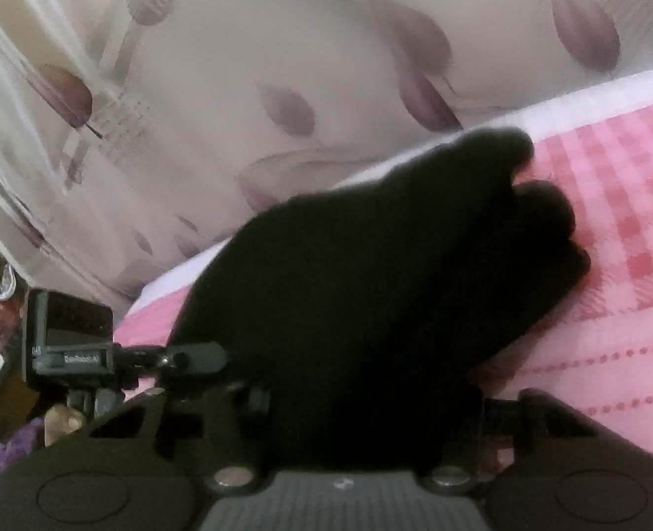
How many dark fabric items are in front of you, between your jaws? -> One
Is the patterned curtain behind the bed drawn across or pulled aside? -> The curtain is drawn across behind the bed.
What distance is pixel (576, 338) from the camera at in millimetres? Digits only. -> 119
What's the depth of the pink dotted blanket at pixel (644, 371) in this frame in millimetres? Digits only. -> 89
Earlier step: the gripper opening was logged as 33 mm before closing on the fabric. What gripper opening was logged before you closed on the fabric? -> 33 mm
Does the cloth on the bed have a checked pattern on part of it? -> Yes, it does.
